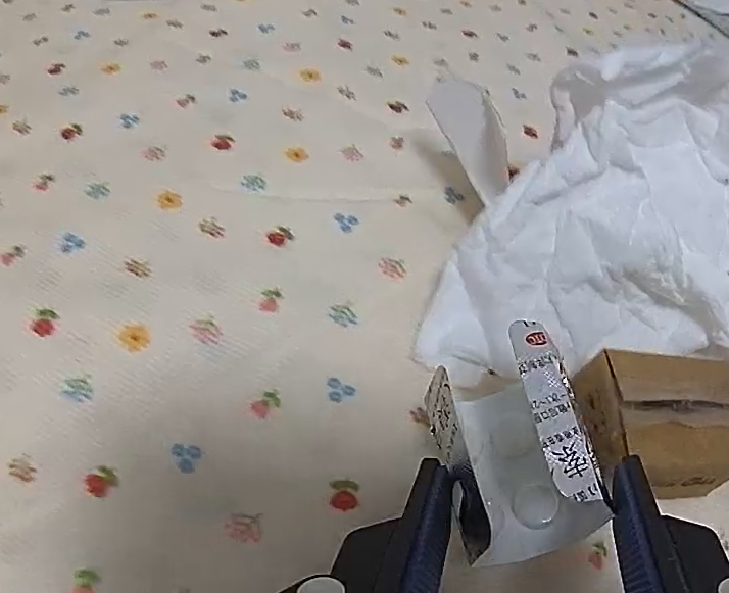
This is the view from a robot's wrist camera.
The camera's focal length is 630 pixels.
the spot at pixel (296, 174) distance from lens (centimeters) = 20.3
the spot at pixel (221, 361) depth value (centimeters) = 15.4
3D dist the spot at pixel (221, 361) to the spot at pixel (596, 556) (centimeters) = 10.4
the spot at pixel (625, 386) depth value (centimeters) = 13.4
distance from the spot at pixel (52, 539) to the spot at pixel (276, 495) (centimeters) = 5.3
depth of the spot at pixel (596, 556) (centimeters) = 13.6
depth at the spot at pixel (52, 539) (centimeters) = 11.8
